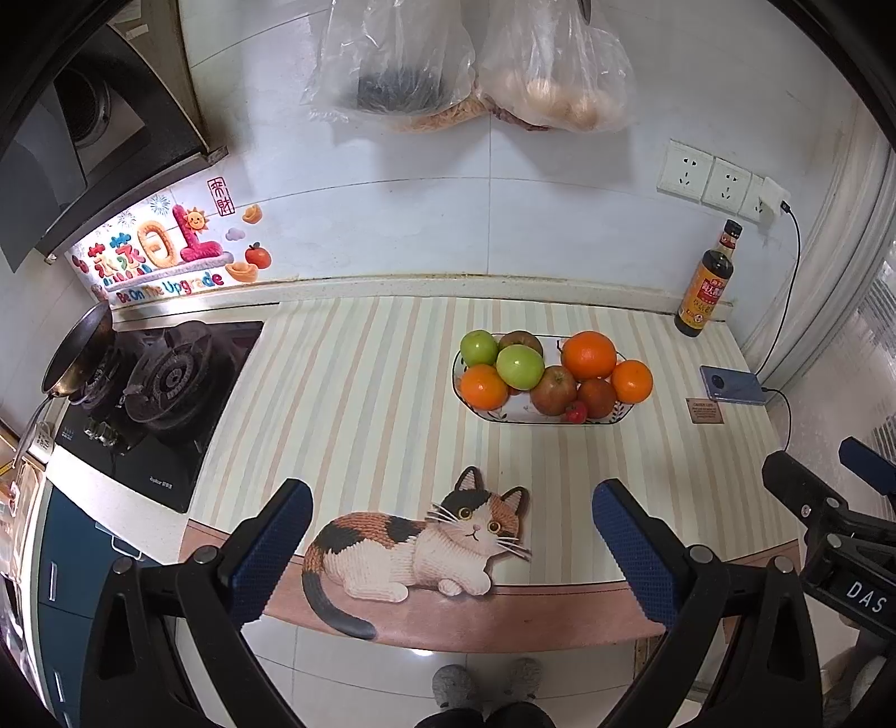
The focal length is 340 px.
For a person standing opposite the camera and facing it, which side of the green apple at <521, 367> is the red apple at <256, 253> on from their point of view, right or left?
right
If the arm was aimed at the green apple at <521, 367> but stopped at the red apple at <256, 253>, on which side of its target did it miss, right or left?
left
